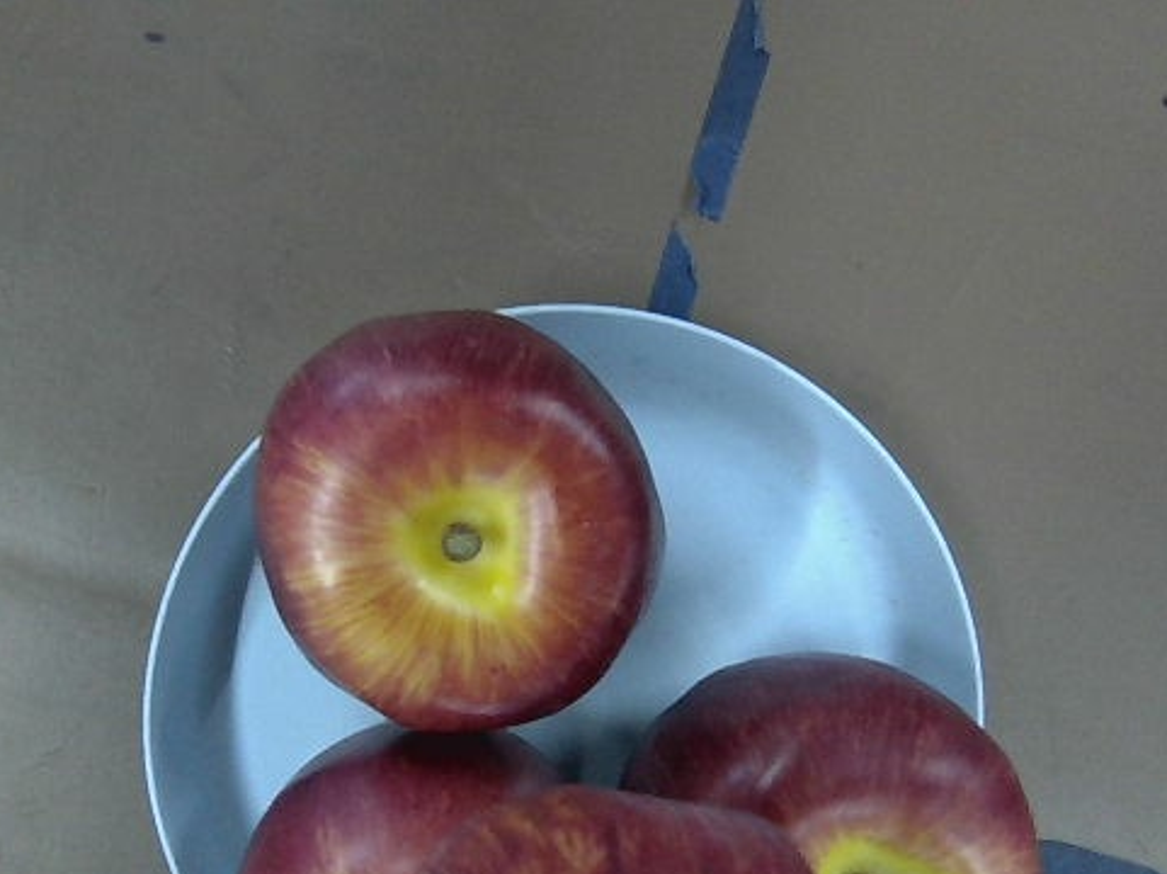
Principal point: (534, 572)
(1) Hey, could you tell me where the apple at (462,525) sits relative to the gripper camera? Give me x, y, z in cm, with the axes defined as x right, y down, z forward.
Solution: (-1.2, -0.8, 18.9)
